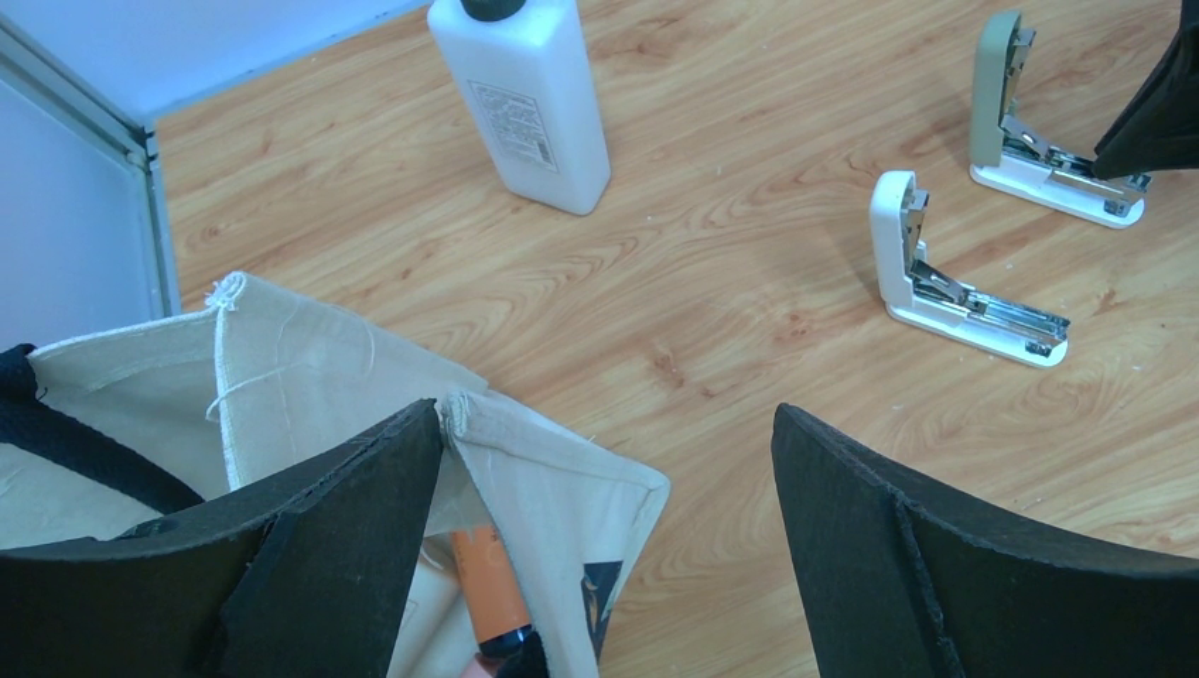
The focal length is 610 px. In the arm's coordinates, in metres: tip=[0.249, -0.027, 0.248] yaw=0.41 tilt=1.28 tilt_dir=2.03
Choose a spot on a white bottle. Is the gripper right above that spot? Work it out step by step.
White bottle: at (523, 99)
Spot straight below the gripper: (667, 523)
Gap right in the picture ~ -0.067 m
Gap up in the picture ~ 0.221 m
Picture right, in the arm's axes = (cos(yaw), sin(yaw)) = (cos(0.41), sin(0.41)) = (0.917, 0.399)
Picture up, in the arm's axes = (-sin(yaw), cos(yaw)) = (-0.399, 0.917)
Move = gap right * picture right + gap up * picture up = -0.067 * (0.917, 0.399) + 0.221 * (-0.399, 0.917) = (-0.150, 0.176) m
Target = tip + move = (0.249, -0.027) + (-0.150, 0.176) = (0.099, 0.149) m
Distance to move = sqrt((-0.150)**2 + 0.176**2) = 0.231 m
Lined up (within 0.02 m)? 0.231 >= 0.02, so no
